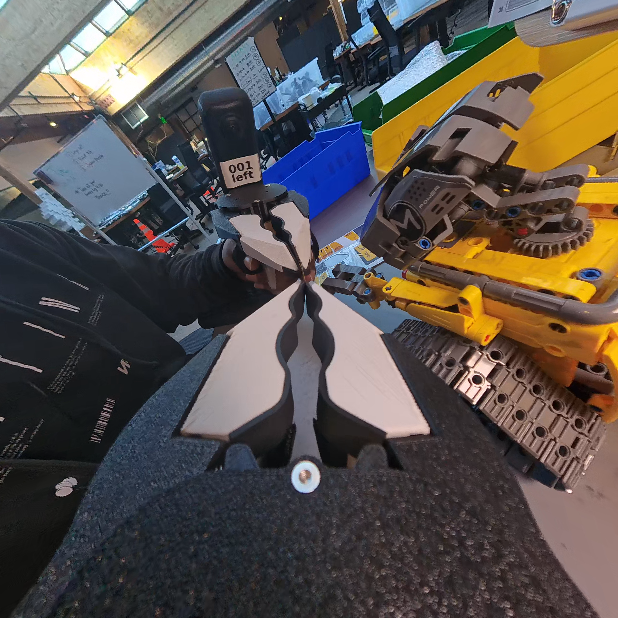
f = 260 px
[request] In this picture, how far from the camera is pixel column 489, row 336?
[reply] Roughly 12.2 cm from the viewpoint.
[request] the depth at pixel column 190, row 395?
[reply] Roughly 7.2 cm from the viewpoint.
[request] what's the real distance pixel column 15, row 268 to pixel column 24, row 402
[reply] roughly 16.6 cm
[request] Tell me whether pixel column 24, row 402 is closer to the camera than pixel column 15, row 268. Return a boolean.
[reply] True
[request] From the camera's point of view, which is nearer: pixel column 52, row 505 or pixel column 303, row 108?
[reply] Closer: pixel column 52, row 505
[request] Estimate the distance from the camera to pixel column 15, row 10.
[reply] Roughly 327.6 cm.
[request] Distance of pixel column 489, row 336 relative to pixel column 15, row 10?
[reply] Roughly 622.0 cm.
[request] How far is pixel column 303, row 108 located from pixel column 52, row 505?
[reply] About 286.7 cm, straight-line.
